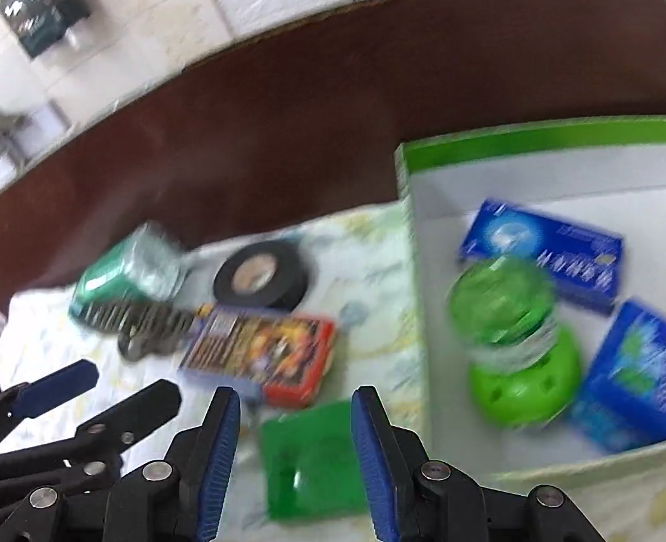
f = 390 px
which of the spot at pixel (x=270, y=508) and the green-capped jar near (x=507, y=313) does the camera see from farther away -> spot at pixel (x=270, y=508)
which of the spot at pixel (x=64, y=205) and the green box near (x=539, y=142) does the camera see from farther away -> spot at pixel (x=64, y=205)
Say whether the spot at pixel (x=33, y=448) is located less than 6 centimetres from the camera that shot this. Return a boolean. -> false
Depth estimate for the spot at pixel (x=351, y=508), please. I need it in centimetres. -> 16.0
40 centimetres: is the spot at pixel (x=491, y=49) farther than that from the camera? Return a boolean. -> false
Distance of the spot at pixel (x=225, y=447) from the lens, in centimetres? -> 8.8
